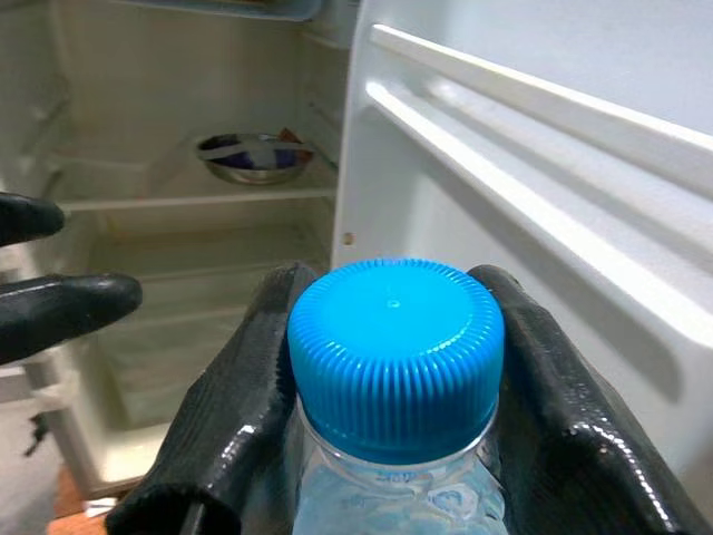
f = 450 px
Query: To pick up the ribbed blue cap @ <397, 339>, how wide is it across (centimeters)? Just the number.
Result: 3.0
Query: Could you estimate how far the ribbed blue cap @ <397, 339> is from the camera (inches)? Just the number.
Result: 2.5
